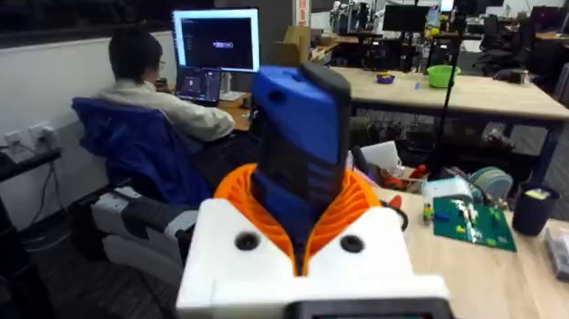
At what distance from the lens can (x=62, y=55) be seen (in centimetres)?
215.1

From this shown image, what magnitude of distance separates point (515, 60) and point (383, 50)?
14.229 ft

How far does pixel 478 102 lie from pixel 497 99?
204mm

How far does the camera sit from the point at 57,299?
171.5 cm

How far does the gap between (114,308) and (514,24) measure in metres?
7.54

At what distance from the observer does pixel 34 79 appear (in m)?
2.02

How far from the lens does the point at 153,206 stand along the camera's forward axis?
1.632ft

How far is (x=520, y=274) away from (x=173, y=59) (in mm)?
2912

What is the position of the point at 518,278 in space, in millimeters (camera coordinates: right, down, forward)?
(441, 225, 619)

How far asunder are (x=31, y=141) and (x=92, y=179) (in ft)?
1.69

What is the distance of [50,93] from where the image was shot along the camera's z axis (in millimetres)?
2112

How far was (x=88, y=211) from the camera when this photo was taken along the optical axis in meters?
0.52

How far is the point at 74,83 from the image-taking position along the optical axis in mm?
2243

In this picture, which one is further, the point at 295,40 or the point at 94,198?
the point at 295,40

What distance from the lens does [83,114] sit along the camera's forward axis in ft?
5.08

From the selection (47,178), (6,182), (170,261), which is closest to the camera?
(170,261)

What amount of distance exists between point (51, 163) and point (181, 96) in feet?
3.30

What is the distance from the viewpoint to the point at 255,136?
3.971 ft

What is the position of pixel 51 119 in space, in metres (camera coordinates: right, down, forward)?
(-1.503, -0.263, 2.140)

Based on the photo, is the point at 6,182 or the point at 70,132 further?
the point at 70,132

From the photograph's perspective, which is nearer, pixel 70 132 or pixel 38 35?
pixel 38 35

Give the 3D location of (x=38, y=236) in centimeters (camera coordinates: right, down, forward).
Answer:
(-160.1, 50.4, 216.6)

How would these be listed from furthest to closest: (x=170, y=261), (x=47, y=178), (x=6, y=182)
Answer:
(x=47, y=178) → (x=6, y=182) → (x=170, y=261)
